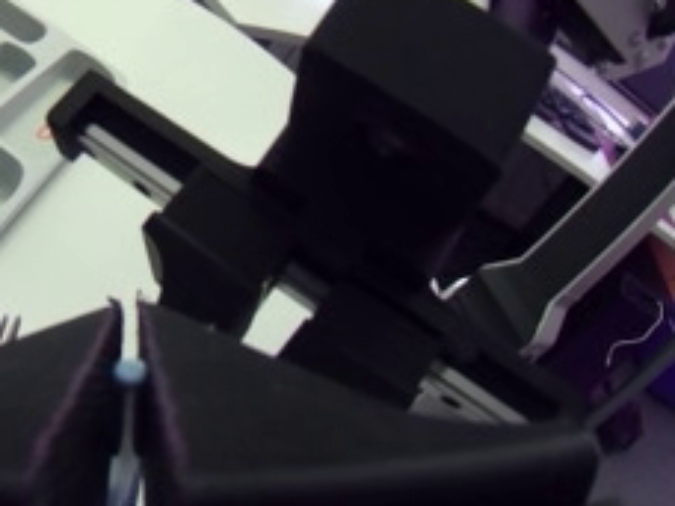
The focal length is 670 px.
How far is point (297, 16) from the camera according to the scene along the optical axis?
1.135 metres

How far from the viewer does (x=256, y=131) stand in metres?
0.775

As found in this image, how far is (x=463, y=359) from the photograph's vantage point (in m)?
0.164

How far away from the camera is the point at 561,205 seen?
6.892 feet

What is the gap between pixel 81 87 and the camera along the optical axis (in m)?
0.168

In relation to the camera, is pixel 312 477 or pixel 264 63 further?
pixel 264 63

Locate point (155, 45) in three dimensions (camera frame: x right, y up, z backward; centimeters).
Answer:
(-22.3, 25.9, -78.6)

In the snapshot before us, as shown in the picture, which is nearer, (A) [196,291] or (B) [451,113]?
(B) [451,113]

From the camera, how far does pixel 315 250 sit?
15.4cm

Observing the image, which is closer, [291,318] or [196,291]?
[196,291]

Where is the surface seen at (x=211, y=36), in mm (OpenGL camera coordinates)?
(-170, 302, -892)

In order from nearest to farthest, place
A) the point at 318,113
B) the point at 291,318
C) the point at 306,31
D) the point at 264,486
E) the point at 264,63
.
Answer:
the point at 264,486
the point at 318,113
the point at 291,318
the point at 264,63
the point at 306,31

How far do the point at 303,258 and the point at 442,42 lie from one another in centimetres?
6.4

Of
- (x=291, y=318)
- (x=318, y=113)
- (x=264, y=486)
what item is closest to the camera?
(x=264, y=486)

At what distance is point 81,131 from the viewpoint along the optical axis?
0.558ft

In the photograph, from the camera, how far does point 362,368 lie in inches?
5.78

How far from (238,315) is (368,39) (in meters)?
0.069

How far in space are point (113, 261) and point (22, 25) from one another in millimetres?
292

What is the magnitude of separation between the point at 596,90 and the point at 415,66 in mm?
2333

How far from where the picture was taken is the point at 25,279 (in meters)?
0.451

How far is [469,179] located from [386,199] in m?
0.028

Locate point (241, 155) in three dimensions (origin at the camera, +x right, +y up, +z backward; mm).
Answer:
(-105, 107, -724)

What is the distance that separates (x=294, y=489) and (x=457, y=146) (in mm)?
83
